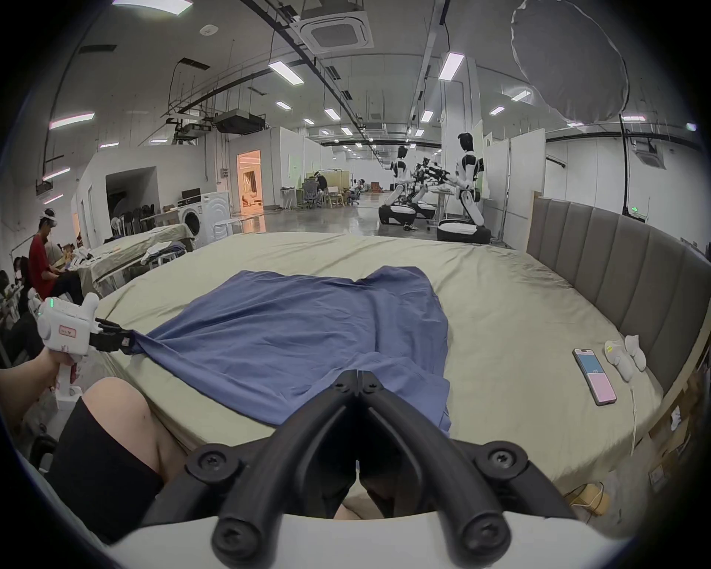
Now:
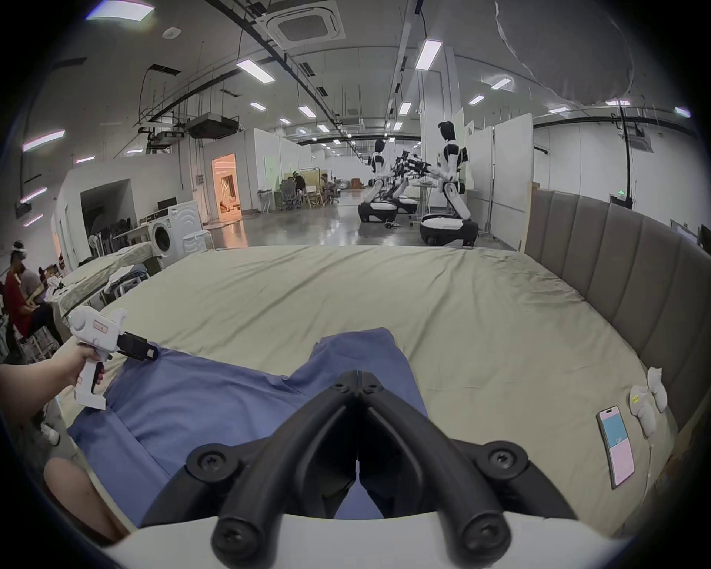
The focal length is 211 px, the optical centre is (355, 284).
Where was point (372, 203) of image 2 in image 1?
[392, 206]
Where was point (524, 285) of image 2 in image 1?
[520, 271]
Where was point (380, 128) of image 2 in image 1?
[402, 134]
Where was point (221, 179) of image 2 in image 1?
[243, 174]
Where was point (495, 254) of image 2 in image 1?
[500, 251]
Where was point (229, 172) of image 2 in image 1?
[252, 168]
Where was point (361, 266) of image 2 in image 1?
[390, 250]
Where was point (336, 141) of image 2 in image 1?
[358, 144]
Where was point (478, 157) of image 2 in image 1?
[495, 168]
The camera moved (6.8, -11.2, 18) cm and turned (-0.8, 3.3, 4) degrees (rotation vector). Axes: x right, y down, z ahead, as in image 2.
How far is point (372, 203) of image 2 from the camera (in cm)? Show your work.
Match in image 1: (392, 206)
Lens distortion: small
With the camera's turn undone = (392, 206) rotated by (0.8, -3.3, -4) degrees = (374, 201)
Disparity in x = 374 − 372 = 2 px, too small to triangulate
Depth ≈ 371.5 cm
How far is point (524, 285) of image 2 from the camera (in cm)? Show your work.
Match in image 1: (520, 271)
Lens distortion: too large to triangulate
Depth ≈ 56.7 cm
